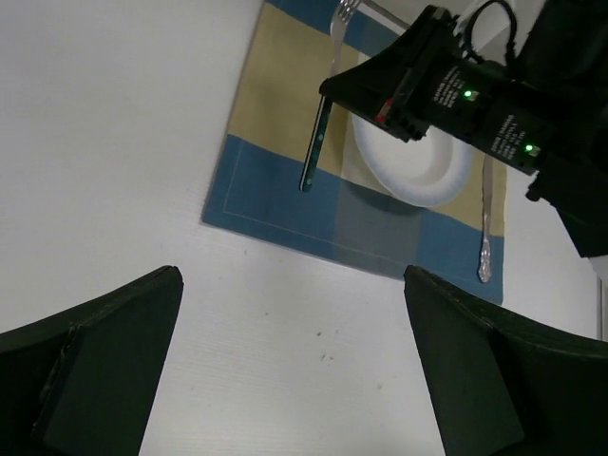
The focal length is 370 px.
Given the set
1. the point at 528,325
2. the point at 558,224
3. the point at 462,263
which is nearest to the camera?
the point at 528,325

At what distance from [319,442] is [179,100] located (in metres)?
0.420

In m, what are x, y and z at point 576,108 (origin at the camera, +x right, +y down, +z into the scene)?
(0.169, -0.078, 0.231)

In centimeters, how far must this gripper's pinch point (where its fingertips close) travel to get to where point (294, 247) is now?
29.6

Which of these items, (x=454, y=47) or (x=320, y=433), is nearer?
(x=454, y=47)

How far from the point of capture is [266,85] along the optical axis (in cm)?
46.2

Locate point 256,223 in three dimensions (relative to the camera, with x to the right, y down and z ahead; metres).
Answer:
(-0.058, -0.011, 0.429)

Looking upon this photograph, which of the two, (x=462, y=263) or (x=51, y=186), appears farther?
(x=462, y=263)

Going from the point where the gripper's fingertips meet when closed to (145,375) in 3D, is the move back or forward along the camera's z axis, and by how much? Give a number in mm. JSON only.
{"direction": "back", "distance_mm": 32}

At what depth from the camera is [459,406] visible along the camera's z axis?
0.323 ft

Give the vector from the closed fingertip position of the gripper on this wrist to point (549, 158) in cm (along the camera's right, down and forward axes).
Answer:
(16.3, -6.5, 8.8)

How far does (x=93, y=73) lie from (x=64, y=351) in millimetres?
397

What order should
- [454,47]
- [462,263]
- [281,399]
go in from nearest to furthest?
[454,47]
[281,399]
[462,263]

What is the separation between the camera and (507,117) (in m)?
0.263

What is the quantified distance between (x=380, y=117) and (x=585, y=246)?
175 millimetres

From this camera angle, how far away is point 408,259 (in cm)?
51.5

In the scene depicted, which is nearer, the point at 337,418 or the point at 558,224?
the point at 337,418

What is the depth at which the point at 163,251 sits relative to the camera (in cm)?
38.4

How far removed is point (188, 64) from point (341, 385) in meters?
0.418

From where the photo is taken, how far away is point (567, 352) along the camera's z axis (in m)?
0.062

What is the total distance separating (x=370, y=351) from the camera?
470 millimetres

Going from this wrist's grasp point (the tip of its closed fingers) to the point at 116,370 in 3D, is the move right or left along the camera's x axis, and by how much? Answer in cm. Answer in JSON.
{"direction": "left", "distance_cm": 4.6}

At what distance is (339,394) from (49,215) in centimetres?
36.3

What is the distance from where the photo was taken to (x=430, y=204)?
19.67 inches

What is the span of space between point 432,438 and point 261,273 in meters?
0.321

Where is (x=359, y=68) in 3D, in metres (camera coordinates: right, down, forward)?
(0.048, -0.151, 0.339)

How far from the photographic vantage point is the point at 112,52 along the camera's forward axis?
0.393 m
